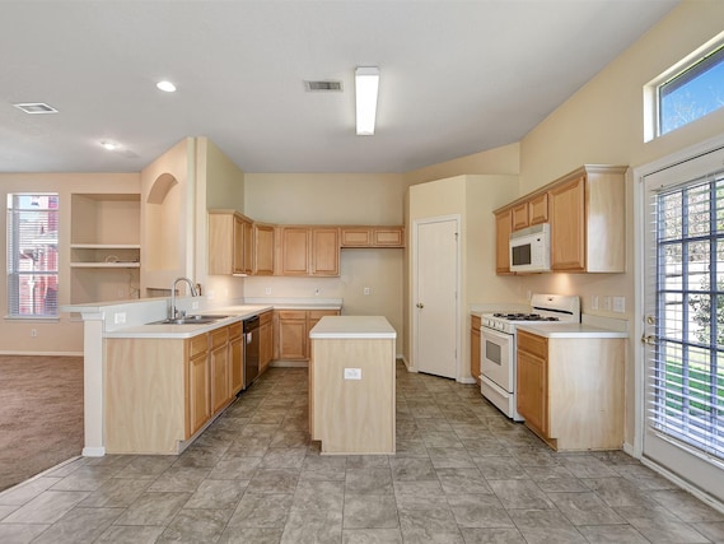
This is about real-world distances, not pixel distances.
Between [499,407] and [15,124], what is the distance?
20.2 ft

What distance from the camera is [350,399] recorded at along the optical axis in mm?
2740

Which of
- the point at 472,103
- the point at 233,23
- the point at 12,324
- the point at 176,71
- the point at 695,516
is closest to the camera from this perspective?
the point at 695,516

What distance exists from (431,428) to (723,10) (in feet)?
11.2

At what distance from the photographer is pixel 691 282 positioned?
2208 millimetres

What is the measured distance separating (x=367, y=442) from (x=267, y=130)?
139 inches

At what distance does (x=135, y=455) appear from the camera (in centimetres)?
274

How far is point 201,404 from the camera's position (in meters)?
3.01

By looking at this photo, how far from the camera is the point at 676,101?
95.6 inches

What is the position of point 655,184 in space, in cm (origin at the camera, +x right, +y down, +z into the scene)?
(205, -61, 248)

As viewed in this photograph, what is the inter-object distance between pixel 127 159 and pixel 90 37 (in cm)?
307

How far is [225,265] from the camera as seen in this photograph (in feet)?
14.9

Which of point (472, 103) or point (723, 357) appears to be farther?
point (472, 103)

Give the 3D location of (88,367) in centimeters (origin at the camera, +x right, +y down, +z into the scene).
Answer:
(-209, 73, 276)

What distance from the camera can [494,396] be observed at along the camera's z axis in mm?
3687

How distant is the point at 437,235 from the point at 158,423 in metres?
3.72

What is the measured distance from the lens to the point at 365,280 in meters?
5.99

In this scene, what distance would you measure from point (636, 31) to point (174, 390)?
14.1ft

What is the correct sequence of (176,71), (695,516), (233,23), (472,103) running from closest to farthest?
(695,516), (233,23), (176,71), (472,103)

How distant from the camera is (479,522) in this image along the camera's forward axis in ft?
6.36

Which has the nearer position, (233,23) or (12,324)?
(233,23)

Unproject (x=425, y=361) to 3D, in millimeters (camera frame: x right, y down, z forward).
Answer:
(879, 1227, 4930)

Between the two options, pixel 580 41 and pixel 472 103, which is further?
pixel 472 103
